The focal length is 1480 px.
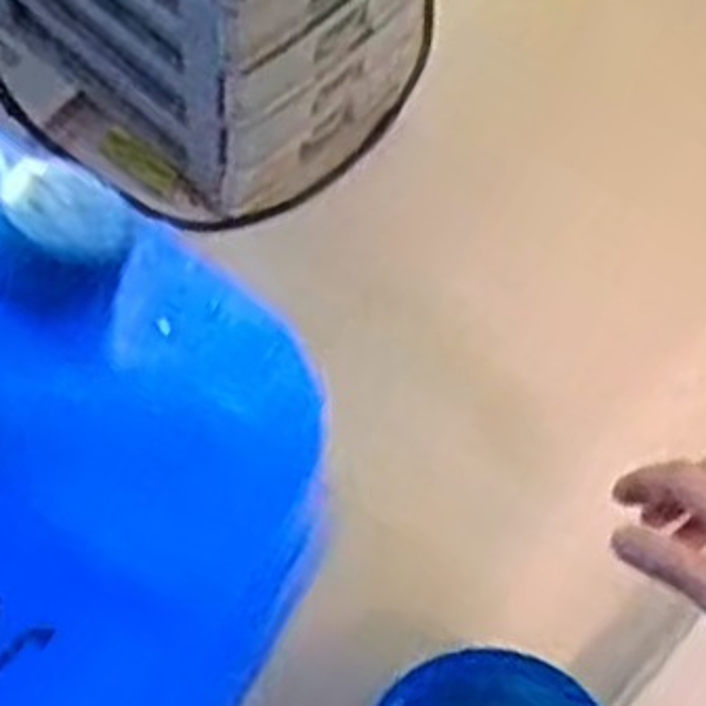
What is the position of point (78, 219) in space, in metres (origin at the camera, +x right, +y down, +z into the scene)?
(-0.067, -0.033, 0.358)

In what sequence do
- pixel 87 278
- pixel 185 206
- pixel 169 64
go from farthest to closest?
pixel 185 206
pixel 169 64
pixel 87 278

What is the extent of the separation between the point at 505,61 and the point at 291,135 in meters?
0.178

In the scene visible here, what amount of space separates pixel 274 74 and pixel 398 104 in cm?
16.8

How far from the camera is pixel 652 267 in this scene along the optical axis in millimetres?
928

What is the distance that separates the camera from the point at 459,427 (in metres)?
0.904

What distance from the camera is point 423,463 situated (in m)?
0.893

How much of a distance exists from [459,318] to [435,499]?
0.368ft

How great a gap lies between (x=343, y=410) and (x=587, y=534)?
157mm

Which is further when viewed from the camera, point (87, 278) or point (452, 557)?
point (452, 557)

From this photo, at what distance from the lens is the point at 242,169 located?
0.842 metres

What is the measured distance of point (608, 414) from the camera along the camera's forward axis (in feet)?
2.981

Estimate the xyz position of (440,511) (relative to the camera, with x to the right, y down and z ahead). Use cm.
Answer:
(5.0, 9.2, 88.5)

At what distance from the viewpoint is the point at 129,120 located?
897 mm

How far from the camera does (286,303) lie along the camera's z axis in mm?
915

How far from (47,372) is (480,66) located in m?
0.631

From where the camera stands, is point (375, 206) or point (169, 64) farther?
point (375, 206)

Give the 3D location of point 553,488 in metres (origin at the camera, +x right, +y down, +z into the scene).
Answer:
(0.117, 0.079, 0.895)

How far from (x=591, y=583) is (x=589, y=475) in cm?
6.6

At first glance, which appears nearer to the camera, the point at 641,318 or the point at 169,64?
the point at 169,64

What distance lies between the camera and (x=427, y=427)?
900 mm

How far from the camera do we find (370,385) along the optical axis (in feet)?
2.951

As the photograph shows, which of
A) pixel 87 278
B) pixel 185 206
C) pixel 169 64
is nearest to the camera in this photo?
pixel 87 278
